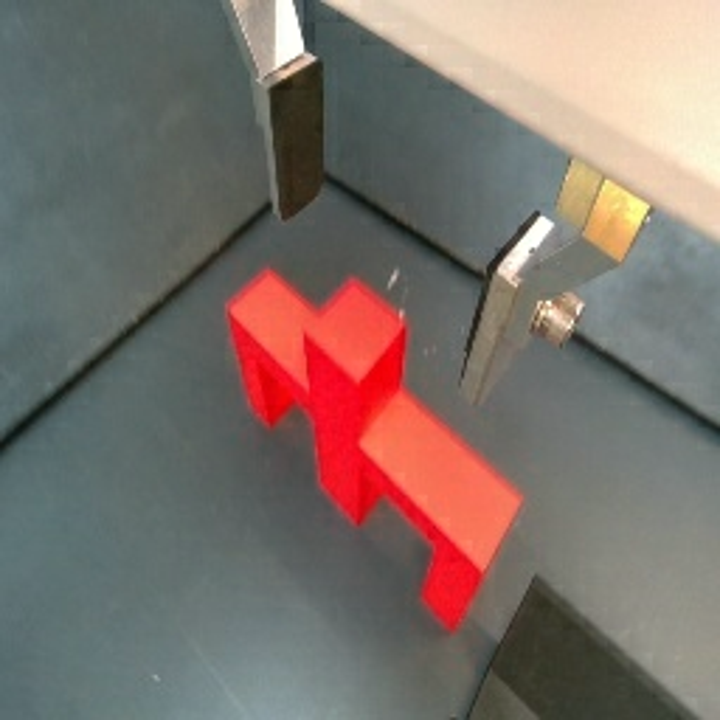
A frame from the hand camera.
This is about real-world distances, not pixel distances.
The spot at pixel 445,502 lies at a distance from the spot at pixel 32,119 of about 30cm.
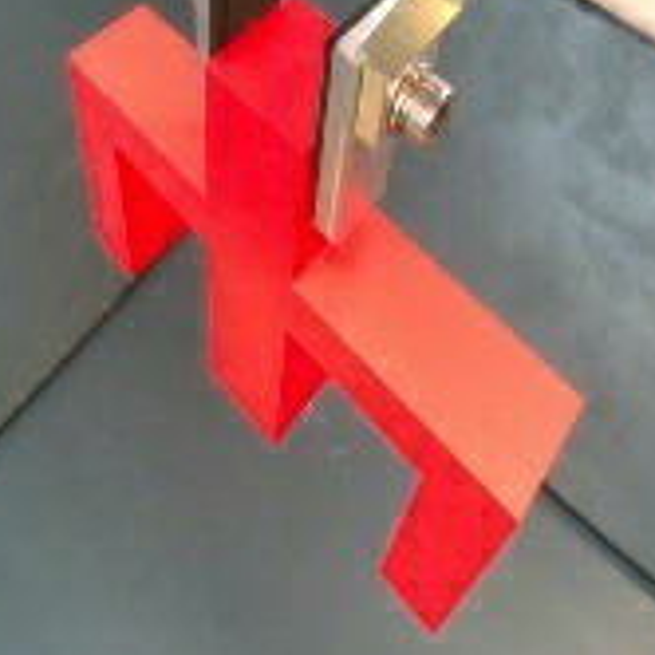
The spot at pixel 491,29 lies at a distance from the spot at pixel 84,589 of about 36cm.
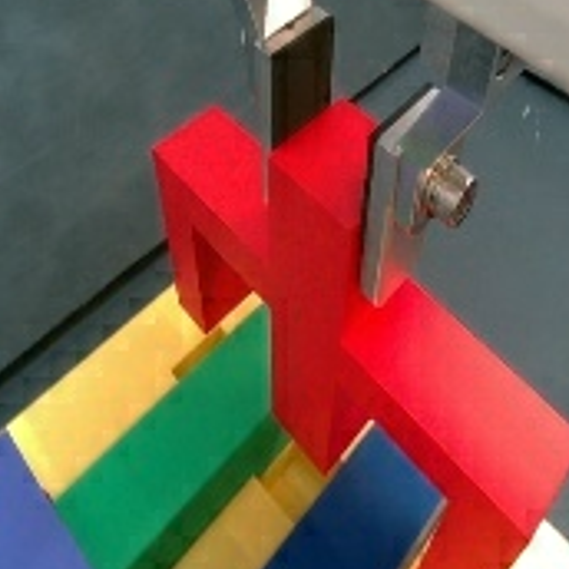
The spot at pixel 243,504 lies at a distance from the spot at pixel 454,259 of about 23cm.
